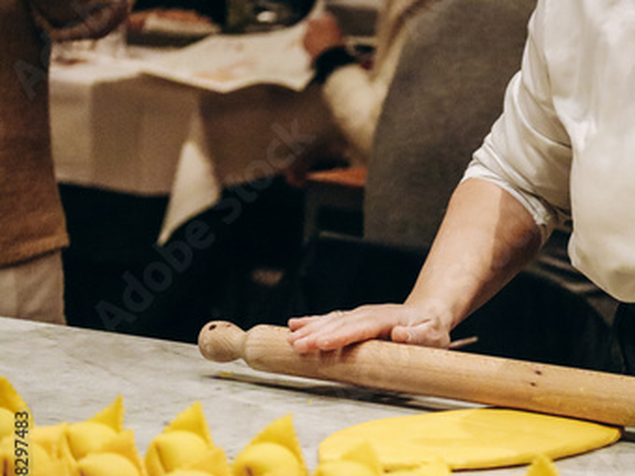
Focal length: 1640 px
Measured along its longest side, the yellow pasta dough sheet is about 0.26 metres.
